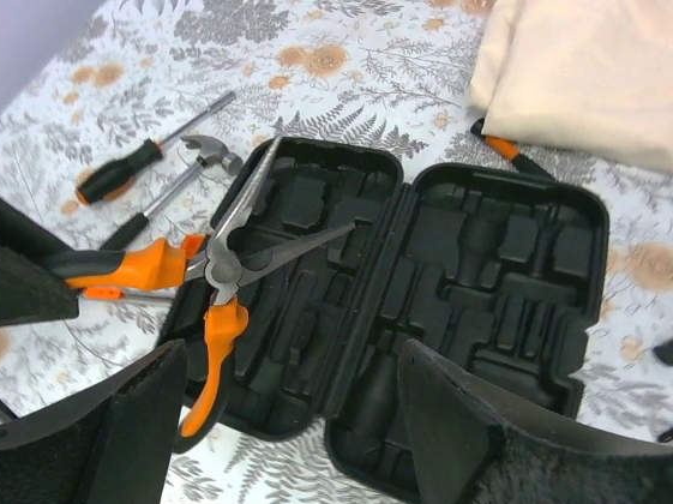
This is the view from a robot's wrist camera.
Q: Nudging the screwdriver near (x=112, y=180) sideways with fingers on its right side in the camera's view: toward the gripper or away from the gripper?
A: away from the gripper
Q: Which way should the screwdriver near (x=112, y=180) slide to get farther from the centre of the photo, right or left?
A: left
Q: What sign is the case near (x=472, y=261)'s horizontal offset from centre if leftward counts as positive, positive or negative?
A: negative
